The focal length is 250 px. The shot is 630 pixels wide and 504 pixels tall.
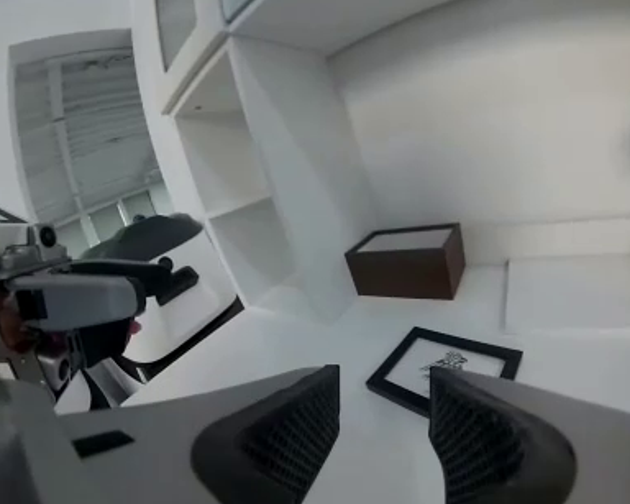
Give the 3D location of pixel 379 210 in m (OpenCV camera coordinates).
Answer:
(0.144, -0.094, 0.545)

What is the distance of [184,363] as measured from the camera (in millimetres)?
505

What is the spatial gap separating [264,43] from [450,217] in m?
0.461

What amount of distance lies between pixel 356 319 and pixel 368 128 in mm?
385

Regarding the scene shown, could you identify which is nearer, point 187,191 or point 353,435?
point 353,435

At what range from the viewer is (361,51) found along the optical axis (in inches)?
16.29

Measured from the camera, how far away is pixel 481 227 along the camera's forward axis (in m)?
0.394

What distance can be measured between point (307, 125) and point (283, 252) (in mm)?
376

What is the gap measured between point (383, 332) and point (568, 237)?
37.0 centimetres

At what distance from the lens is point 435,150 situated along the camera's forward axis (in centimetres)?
40.4

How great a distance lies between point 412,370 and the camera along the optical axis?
27.5 centimetres

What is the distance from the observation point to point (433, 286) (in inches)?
14.73

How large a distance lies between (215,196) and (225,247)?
0.119 m

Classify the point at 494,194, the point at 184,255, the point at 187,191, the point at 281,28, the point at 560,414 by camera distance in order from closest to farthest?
the point at 560,414 < the point at 281,28 < the point at 494,194 < the point at 184,255 < the point at 187,191

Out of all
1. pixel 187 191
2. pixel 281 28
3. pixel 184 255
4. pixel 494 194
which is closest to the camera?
pixel 281 28

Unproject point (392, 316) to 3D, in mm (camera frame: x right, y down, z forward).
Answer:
(127, 109, 394)

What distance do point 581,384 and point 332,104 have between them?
594 mm

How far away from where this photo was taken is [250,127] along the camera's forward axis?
349 millimetres

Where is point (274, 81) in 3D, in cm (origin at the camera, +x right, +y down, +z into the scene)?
(-7.8, -27.4, 36.7)

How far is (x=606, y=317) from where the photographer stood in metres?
0.162

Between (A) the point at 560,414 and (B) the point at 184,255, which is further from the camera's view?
(B) the point at 184,255

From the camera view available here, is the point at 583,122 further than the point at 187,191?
No

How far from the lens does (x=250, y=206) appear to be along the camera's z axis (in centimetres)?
64.2
